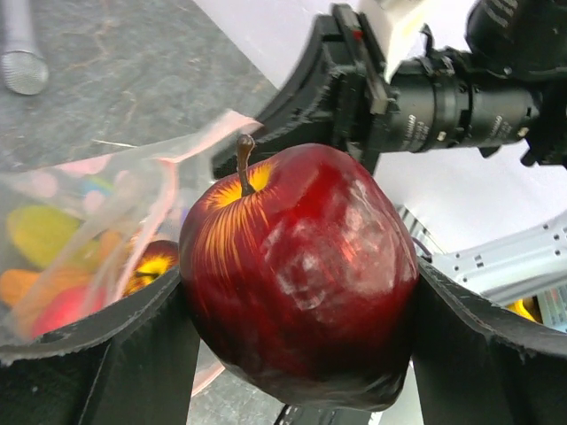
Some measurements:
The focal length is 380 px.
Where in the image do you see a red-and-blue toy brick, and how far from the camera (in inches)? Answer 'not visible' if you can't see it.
not visible
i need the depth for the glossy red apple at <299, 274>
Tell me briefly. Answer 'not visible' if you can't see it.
3.7in or so.
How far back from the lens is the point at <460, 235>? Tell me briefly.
Maybe 31.6in.
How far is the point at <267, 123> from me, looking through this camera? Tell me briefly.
The camera is 9.3in from the point at <267, 123>.
